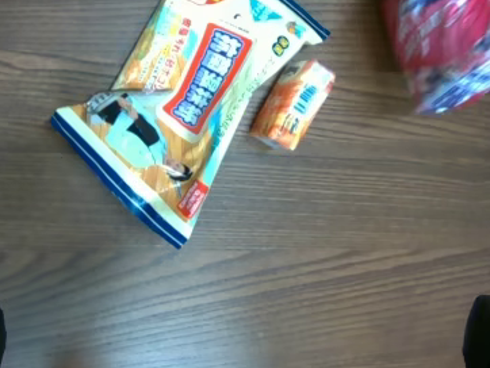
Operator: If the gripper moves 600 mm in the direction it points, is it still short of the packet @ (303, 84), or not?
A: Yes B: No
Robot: B
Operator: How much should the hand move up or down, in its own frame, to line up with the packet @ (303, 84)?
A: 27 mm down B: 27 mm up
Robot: A
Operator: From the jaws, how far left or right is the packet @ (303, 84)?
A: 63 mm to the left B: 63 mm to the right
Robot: B
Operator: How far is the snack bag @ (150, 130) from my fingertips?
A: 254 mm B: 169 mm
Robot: A
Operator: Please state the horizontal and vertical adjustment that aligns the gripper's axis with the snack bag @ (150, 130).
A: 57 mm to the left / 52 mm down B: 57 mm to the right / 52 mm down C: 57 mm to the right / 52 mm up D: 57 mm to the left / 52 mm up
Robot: A
